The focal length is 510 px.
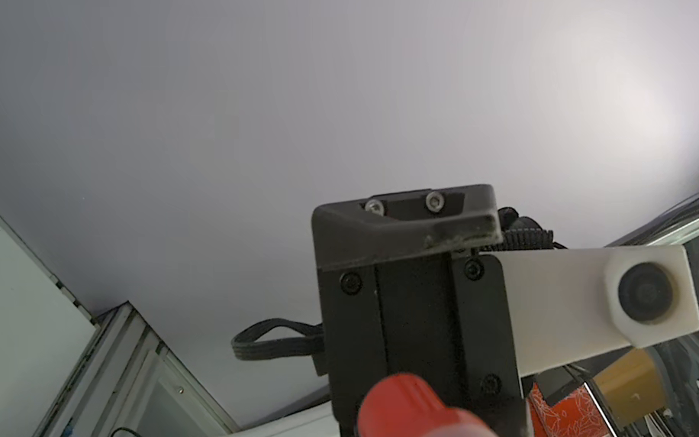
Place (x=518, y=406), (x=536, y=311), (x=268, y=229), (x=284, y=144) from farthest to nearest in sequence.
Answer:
(x=268, y=229)
(x=284, y=144)
(x=536, y=311)
(x=518, y=406)

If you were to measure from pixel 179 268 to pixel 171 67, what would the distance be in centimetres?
25.6

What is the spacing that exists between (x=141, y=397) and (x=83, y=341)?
0.337 ft

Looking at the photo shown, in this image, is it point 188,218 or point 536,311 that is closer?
point 536,311

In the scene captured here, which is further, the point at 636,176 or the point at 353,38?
the point at 636,176

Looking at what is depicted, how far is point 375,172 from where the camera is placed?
2.312 feet

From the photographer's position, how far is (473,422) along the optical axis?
93 mm

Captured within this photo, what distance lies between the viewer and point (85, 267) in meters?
0.75

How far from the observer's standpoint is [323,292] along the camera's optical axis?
7.28 inches

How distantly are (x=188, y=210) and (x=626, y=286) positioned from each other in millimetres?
616

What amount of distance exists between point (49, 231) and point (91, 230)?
1.87 inches

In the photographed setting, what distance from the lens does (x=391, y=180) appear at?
710mm

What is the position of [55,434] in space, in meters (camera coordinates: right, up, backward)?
(-0.287, -0.202, -0.593)

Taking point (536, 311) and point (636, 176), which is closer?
point (536, 311)

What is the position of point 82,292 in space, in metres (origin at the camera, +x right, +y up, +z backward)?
(-0.343, -0.089, -0.768)

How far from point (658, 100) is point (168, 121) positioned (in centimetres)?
65.4

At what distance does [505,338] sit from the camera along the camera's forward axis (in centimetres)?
18.4

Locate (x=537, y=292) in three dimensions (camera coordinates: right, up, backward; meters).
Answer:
(0.075, -0.027, -0.195)

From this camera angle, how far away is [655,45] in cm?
63.1

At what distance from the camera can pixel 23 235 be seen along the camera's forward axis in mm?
729

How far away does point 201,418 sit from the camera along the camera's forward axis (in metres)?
0.82

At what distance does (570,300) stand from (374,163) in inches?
20.35

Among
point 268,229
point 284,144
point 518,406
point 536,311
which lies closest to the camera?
point 518,406
